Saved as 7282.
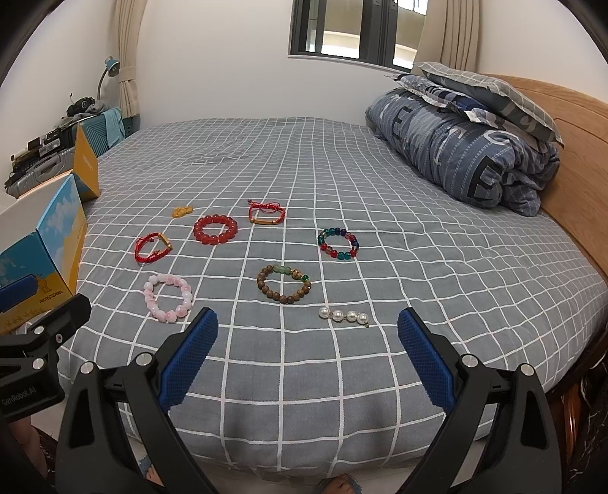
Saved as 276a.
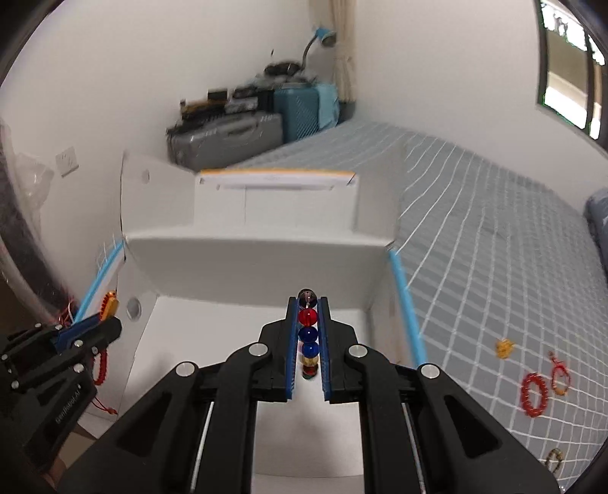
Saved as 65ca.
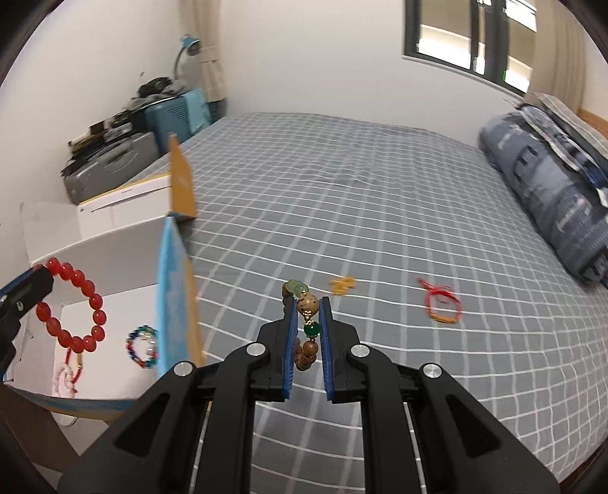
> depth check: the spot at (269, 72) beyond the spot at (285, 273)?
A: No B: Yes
B
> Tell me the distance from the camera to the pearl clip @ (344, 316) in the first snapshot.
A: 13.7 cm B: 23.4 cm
B
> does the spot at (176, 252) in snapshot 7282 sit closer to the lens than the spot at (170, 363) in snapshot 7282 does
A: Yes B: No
B
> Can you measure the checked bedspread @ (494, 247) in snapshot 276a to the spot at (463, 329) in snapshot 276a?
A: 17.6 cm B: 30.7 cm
B
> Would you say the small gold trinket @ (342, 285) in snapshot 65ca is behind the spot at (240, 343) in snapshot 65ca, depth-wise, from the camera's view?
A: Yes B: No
A
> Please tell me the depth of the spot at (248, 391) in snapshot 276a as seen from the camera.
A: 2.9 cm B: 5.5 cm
B
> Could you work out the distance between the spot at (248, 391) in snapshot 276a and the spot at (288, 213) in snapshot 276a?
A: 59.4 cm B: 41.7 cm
B
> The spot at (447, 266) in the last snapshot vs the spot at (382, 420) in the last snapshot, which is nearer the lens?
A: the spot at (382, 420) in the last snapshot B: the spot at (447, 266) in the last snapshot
A
